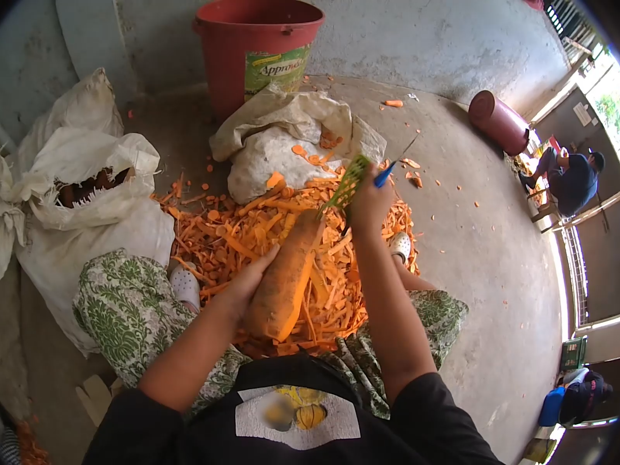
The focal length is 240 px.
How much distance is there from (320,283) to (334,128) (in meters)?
0.647

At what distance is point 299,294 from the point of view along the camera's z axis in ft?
0.956

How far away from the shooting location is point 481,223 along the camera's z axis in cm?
116.8

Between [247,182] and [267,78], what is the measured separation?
369 mm

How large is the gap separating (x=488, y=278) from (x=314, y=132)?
1212 millimetres

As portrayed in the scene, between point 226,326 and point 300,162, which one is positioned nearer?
point 226,326

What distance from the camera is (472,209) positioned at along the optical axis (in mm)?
1180

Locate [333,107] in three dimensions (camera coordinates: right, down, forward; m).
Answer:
(0.097, -0.476, 0.825)

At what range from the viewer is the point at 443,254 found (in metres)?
1.006

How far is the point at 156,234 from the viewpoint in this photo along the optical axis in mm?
541

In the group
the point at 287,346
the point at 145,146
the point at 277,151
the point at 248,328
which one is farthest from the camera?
the point at 277,151

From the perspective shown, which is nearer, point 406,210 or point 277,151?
point 277,151

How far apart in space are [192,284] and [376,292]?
21.89 inches

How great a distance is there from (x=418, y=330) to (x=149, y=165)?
0.505m

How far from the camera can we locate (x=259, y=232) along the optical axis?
64.8cm

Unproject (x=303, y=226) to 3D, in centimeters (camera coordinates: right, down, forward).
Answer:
(-0.9, -0.8, 34.4)

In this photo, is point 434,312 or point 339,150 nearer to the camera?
point 434,312

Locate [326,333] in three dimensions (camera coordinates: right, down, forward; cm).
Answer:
(4.1, 24.0, 53.5)

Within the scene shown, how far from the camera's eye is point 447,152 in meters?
1.303

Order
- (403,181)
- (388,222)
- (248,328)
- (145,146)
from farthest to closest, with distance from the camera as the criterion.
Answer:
(403,181), (388,222), (145,146), (248,328)

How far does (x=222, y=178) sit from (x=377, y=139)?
1.955ft

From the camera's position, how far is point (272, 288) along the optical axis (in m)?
0.287

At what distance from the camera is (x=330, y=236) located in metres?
0.621
